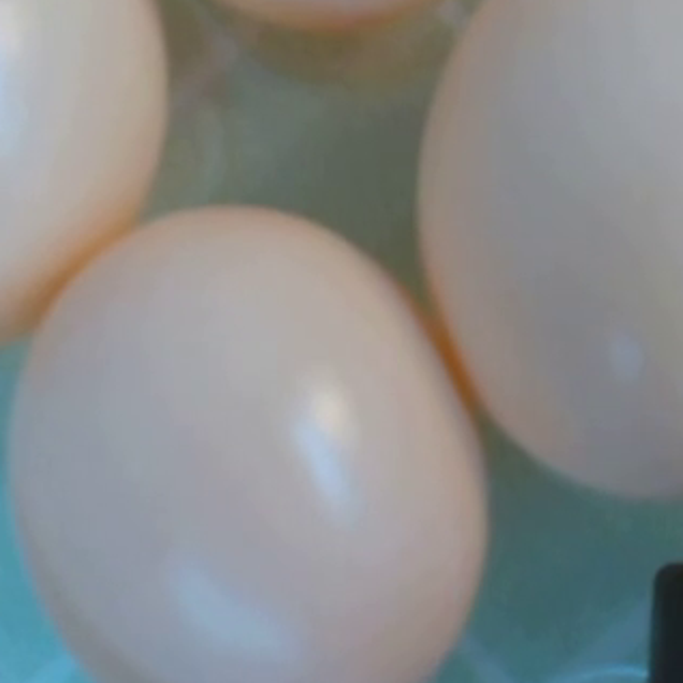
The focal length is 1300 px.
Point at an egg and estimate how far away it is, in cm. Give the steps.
Position in the image: (248, 467)
Opposite edges: (40, 589), (449, 385)
Apparent span = √((449 - 40)² + (589 - 385)²) = 457 px
Physical span ≈ 4.1 cm
Depth = focal length · physical span / apparent span = 1300 · 4.1 / 457 = 11.7 cm
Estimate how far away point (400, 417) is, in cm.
11.8
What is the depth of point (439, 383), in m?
0.12
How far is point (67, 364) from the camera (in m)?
0.12
